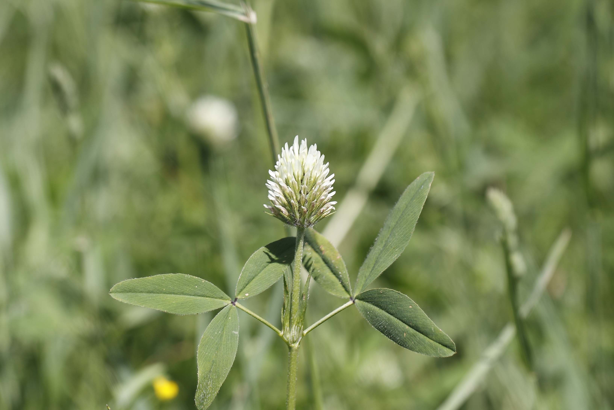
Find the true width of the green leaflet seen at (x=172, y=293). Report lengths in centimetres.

0.9 cm

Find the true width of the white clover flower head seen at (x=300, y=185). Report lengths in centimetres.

1.5 cm

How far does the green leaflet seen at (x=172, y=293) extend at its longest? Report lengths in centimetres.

2.8 cm

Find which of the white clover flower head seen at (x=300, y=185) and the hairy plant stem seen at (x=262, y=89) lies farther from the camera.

The hairy plant stem

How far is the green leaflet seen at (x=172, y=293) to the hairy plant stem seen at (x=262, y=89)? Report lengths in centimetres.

6.4 cm

